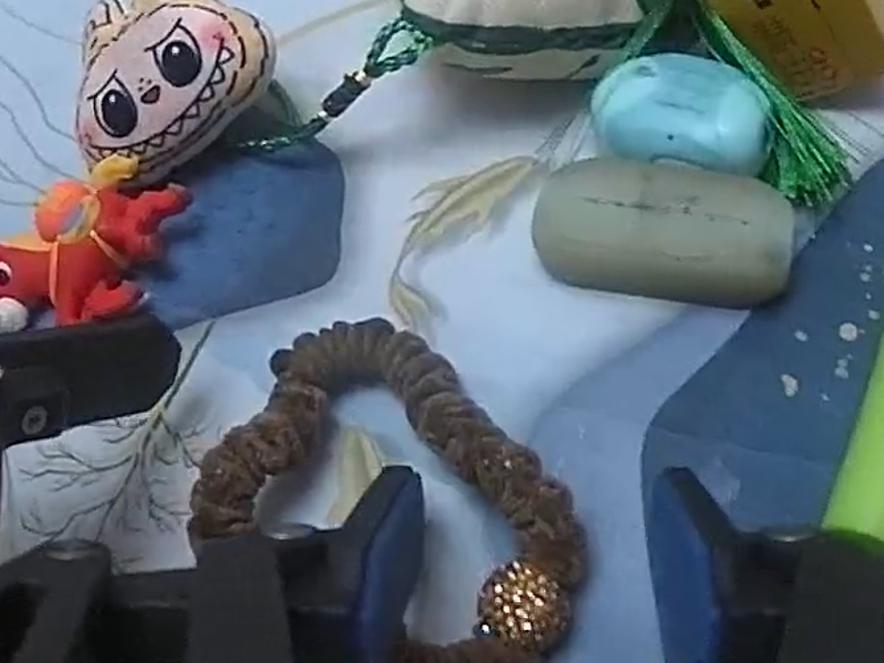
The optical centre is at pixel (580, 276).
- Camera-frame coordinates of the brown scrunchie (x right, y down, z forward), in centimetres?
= (-1.3, 3.1, 17.1)
